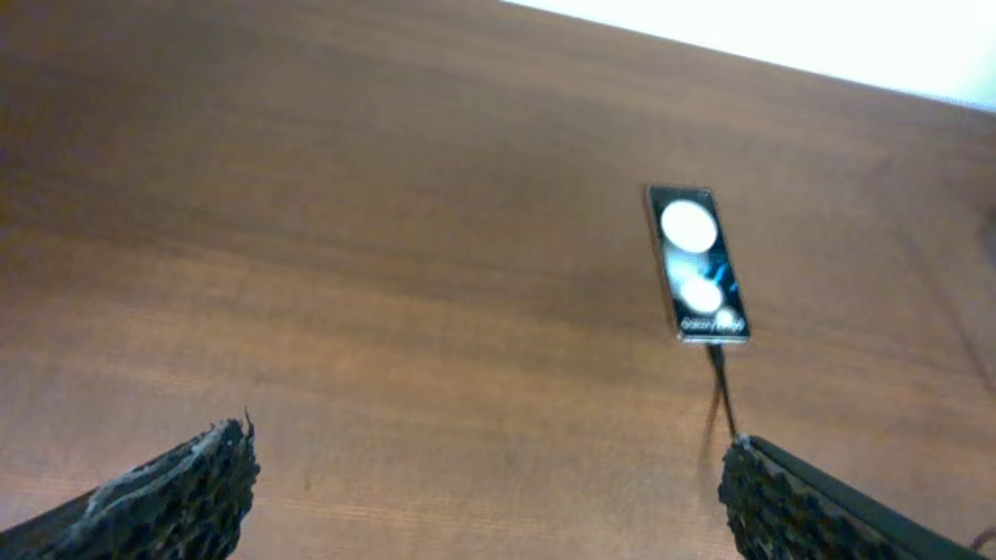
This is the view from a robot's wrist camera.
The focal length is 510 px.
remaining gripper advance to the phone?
~34.9 cm.
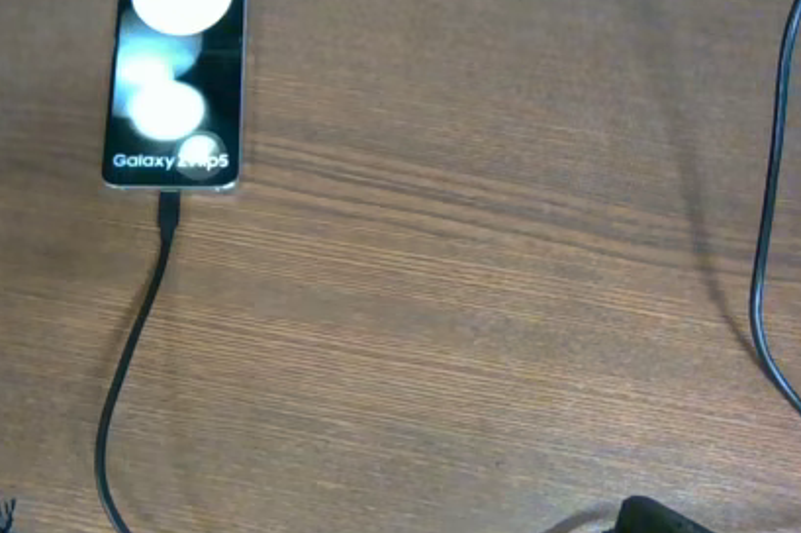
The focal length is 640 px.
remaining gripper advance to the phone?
~28.5 cm.
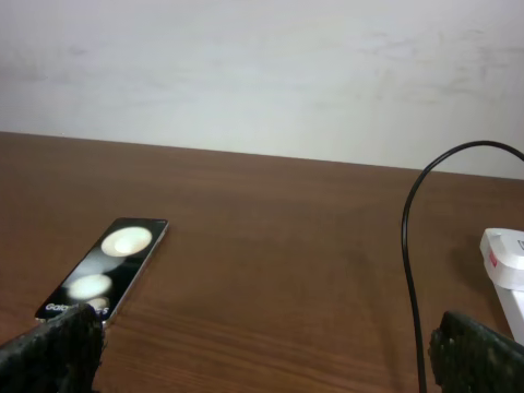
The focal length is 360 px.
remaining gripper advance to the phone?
~21.0 cm.
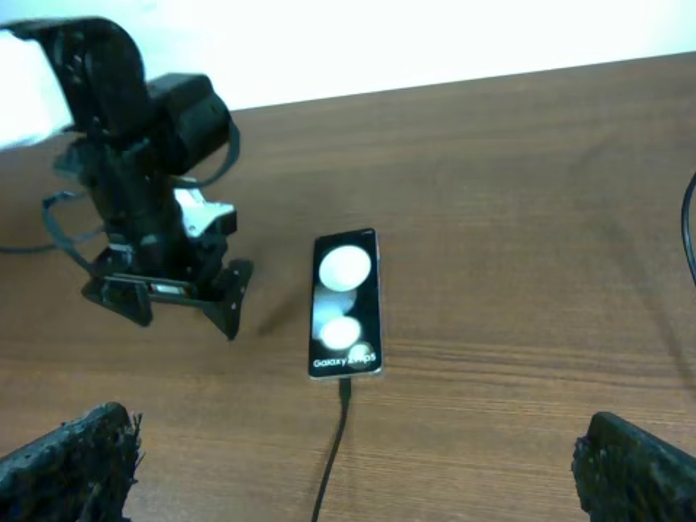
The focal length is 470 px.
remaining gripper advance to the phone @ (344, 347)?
~30.0 cm.
